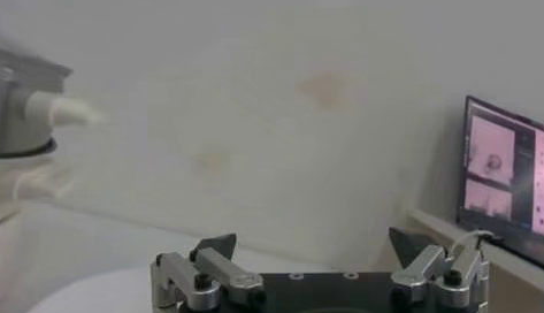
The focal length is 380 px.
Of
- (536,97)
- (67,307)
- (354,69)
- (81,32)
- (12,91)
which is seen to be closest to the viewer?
(12,91)

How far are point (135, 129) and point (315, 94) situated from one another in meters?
0.323

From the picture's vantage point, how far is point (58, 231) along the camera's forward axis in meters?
0.534

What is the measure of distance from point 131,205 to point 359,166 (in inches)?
16.57

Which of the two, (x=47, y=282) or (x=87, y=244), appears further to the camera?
(x=87, y=244)

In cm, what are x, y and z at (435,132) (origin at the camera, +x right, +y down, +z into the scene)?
(33.7, -4.8, 75.9)

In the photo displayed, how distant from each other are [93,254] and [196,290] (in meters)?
0.410

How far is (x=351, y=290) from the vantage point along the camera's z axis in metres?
0.155

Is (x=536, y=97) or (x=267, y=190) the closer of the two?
(x=267, y=190)

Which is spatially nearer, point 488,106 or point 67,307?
point 67,307

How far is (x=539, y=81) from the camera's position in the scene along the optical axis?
0.794 m

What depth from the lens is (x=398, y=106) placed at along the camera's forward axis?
2.420ft

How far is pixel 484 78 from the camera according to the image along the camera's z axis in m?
0.768

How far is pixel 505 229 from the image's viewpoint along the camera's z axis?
679 millimetres

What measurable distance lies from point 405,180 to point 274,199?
273 millimetres

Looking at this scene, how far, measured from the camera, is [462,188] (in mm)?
687

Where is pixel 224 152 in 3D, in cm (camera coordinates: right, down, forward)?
(-8.3, -0.7, 68.4)

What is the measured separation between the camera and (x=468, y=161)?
0.703m

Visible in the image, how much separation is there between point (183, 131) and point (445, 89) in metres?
0.526

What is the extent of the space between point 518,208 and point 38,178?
0.790 meters

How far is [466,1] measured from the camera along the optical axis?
743mm

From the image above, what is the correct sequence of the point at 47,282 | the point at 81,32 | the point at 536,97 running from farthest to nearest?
the point at 536,97 → the point at 81,32 → the point at 47,282

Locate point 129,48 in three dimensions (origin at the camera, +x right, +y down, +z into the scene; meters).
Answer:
(-0.234, -0.177, 0.636)
